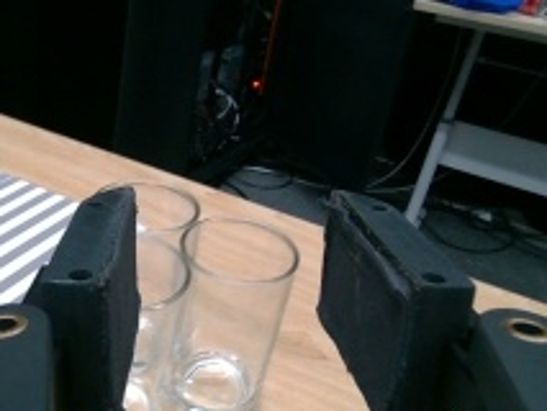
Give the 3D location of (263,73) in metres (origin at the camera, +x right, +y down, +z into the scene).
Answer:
(-0.045, -0.481, 2.064)

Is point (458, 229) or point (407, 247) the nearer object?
point (407, 247)

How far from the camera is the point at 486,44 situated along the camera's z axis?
1.80 metres

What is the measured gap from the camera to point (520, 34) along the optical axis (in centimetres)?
128.1

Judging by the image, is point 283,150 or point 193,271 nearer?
point 193,271

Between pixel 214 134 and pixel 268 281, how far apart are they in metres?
1.63

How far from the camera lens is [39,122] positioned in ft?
5.09

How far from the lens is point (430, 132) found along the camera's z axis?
195.9cm

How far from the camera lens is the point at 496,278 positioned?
1761mm

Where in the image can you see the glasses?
(240, 296)

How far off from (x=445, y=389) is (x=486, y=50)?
1887 millimetres

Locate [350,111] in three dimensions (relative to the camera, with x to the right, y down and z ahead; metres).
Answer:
(0.225, -0.284, 1.758)

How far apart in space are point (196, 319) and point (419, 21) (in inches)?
55.68

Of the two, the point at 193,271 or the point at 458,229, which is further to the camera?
the point at 458,229

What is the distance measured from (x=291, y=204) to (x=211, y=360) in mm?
1649

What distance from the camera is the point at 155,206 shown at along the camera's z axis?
0.33 meters

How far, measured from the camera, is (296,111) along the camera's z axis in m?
2.00

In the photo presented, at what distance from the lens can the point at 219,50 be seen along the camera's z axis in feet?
6.21
